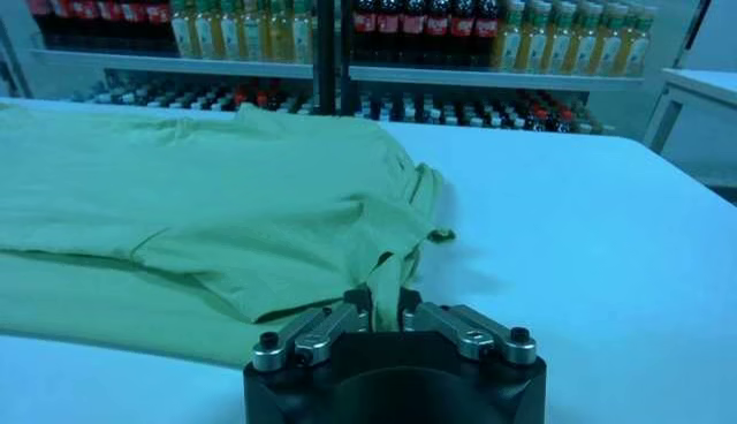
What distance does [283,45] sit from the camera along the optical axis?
1.28 metres

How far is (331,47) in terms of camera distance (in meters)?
1.22

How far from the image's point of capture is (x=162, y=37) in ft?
4.37

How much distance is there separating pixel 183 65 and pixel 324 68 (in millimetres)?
489

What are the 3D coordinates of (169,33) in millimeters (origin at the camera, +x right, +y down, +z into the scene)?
(-707, -635, 1319)

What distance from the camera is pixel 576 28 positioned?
1.27 m

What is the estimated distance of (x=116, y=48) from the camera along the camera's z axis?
1341 millimetres

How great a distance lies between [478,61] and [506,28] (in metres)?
0.13

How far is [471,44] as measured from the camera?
1.33 metres

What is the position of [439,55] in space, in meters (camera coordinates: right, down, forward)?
(0.231, -0.557, 1.322)

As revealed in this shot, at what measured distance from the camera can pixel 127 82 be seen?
4.509 feet

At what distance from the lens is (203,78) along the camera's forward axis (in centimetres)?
138.1

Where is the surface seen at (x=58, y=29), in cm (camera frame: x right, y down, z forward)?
(-108.7, -64.5, 131.0)

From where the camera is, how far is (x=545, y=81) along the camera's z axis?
1.31m
